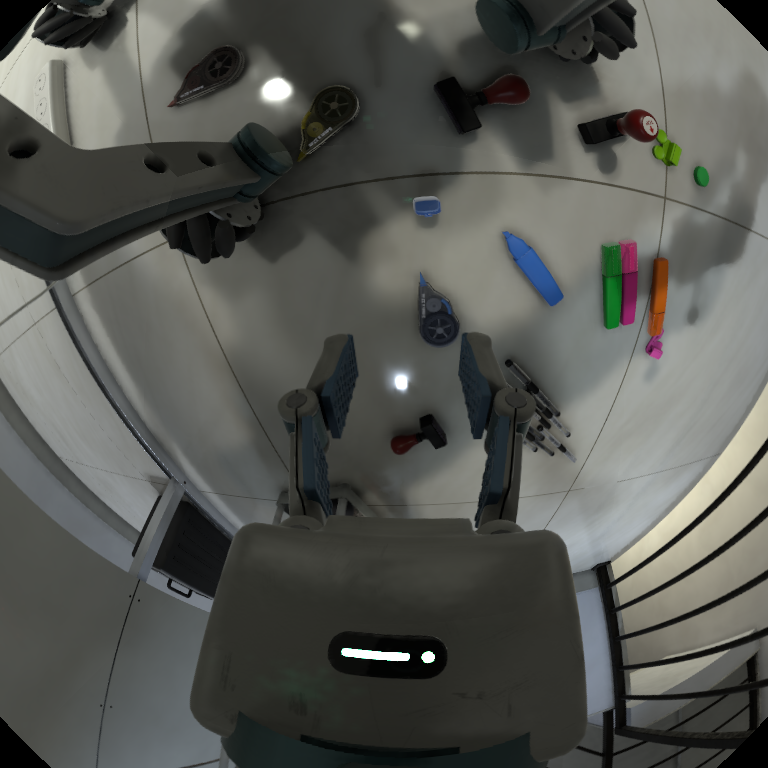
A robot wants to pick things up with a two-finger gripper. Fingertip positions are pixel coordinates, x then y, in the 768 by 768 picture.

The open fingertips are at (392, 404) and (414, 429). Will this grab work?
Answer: No

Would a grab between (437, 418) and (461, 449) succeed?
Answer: No

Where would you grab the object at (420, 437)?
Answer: [[400, 423], [421, 445]]

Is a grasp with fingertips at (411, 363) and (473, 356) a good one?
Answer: No

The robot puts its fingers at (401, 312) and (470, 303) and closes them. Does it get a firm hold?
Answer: Yes

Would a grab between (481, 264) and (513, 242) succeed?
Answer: No

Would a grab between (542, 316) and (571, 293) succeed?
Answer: No

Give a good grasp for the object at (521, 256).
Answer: [[515, 278], [546, 254]]

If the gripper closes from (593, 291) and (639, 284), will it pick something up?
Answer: Yes

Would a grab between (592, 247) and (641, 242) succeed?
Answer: No

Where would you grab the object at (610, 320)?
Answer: [[589, 280], [641, 288]]

